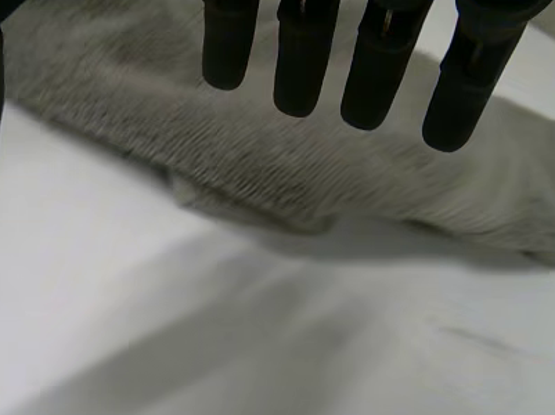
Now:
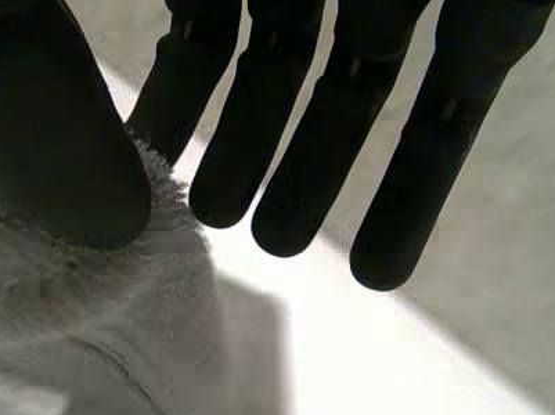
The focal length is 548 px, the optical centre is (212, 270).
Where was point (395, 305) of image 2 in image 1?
out of view
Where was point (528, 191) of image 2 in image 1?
out of view
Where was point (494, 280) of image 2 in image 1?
out of view
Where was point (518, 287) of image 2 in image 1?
out of view
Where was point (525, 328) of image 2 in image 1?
out of view
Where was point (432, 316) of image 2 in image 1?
out of view
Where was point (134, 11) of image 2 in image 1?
out of view
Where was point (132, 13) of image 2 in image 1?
out of view
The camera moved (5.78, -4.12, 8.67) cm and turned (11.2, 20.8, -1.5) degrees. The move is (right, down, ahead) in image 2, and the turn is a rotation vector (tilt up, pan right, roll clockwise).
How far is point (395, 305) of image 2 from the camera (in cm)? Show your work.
In image 1: out of view, so can't triangulate
Depth ~ 57.4 cm
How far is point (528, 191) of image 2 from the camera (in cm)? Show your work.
In image 1: out of view, so can't triangulate
Depth ~ 53.8 cm
